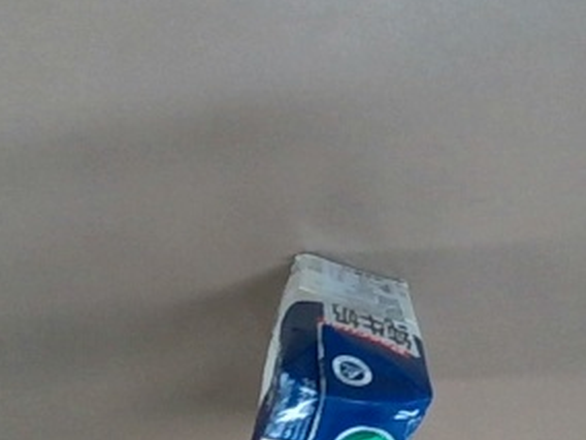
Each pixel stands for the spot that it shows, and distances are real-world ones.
- point-to-point distance point (120,430)–point (248,403): 9.1 cm
- direct distance point (399,122)–point (64,98): 20.4 cm
- point (248,403) depth value: 54.2 cm
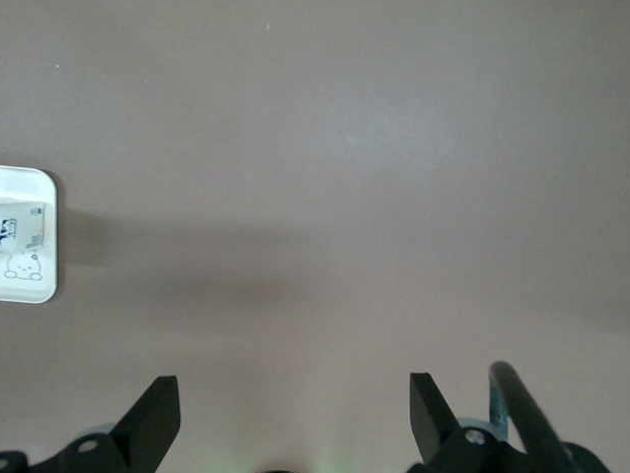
- point-to-point distance point (309,376)–point (510,217): 43.2 cm
- direct distance point (227,53)–point (93,155): 26.6 cm
- point (227,53) depth value: 59.8 cm
